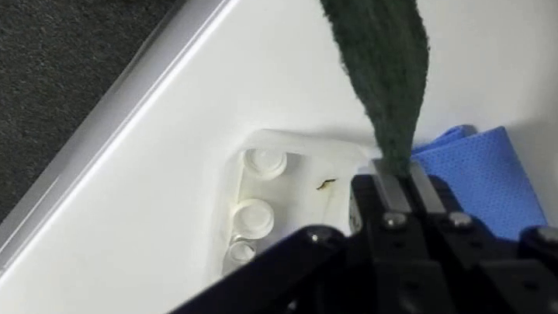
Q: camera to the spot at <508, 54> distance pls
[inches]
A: It's 15.0in away.
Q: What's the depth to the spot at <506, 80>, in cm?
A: Around 38.9cm.
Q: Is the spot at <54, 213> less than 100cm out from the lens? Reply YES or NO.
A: YES
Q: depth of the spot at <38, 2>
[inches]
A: Estimated at 50.3in.
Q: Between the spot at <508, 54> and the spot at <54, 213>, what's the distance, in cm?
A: Looks like 35.1cm.
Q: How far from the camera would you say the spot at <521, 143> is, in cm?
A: 41.4cm from the camera.
